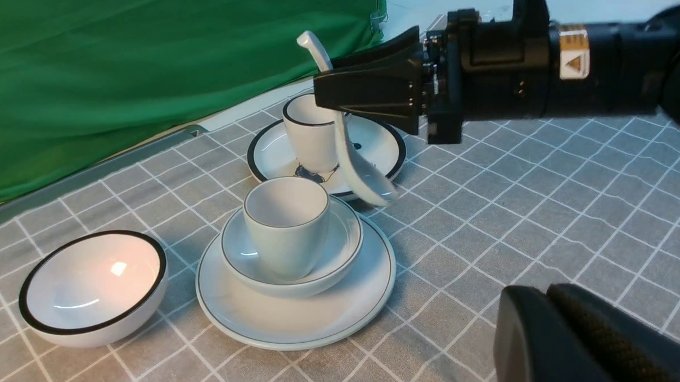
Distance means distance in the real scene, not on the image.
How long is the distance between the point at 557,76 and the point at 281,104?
1.667 feet

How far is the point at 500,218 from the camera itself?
0.541 metres

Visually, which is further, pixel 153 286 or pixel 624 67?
pixel 153 286

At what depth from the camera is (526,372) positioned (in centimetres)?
9.0

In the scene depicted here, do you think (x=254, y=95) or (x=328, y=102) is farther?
(x=254, y=95)

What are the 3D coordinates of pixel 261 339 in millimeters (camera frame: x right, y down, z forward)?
(-62, 119, 406)

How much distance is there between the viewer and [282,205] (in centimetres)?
45.5

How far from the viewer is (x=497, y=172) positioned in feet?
1.985

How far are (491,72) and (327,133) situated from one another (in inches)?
10.51

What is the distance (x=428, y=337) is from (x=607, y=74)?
245 millimetres

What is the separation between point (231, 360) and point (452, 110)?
0.264m

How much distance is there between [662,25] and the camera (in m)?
0.290

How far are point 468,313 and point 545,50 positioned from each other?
0.239 meters

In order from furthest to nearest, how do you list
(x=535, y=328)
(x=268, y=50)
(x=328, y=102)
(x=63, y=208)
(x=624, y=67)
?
(x=268, y=50), (x=63, y=208), (x=328, y=102), (x=624, y=67), (x=535, y=328)

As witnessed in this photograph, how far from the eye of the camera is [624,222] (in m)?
0.531

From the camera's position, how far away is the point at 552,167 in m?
0.610

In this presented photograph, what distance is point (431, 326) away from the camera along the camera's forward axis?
43.4 centimetres

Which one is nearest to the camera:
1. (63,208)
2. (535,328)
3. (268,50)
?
(535,328)

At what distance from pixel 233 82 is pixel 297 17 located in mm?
142

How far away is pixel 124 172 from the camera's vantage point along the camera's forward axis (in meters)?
0.621

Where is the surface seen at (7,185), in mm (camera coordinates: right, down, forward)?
(-378, -7, 582)

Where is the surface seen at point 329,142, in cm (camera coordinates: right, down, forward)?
(-1.1, -5.3, 56.1)
